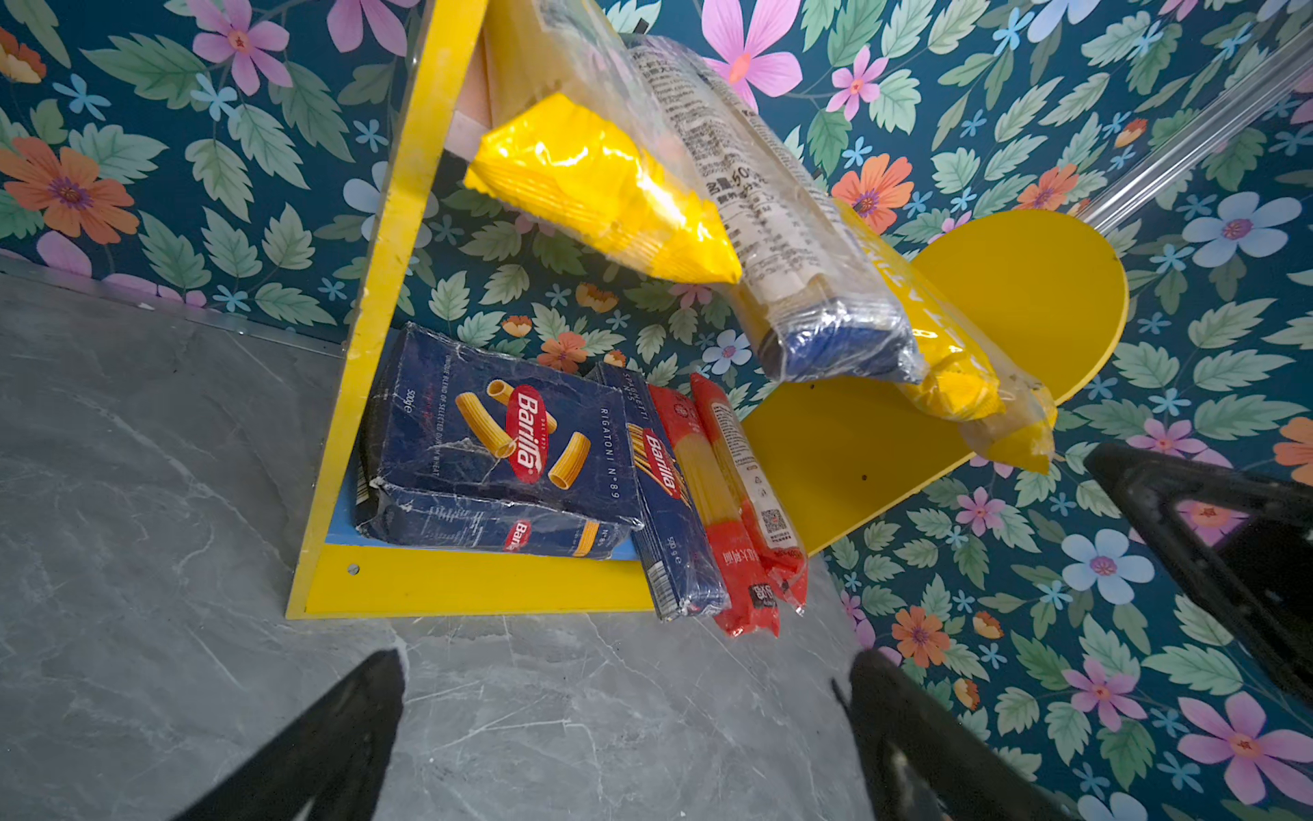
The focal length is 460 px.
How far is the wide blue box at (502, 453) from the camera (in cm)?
36.0
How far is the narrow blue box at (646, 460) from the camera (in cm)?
46.2
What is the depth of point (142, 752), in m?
0.298
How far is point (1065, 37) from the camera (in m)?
0.484
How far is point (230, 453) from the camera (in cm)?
42.7
